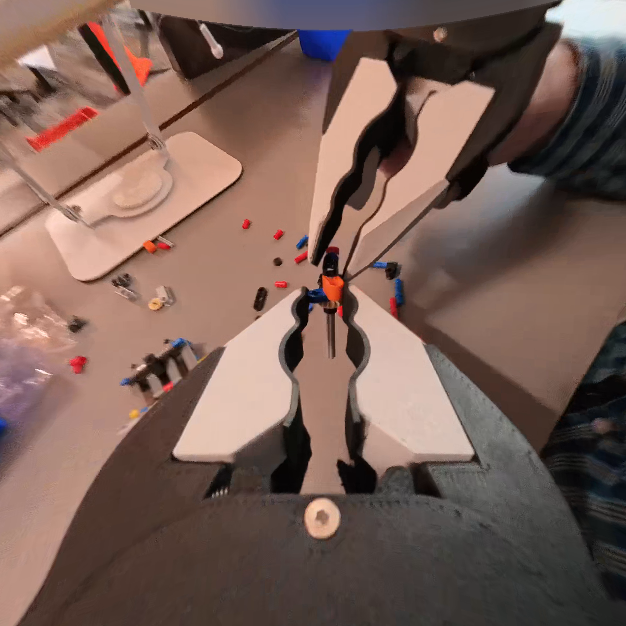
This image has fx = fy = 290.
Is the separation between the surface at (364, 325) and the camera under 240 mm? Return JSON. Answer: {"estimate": true}
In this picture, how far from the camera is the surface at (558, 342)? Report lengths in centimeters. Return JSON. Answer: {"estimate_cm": 18.9}
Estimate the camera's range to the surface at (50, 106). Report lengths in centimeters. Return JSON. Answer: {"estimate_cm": 277.4}
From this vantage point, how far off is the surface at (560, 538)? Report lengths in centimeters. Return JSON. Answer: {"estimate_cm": 4.7}
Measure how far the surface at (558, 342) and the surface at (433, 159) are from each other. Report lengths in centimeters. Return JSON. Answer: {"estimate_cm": 15.8}
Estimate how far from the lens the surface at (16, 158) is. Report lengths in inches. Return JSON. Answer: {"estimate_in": 93.4}
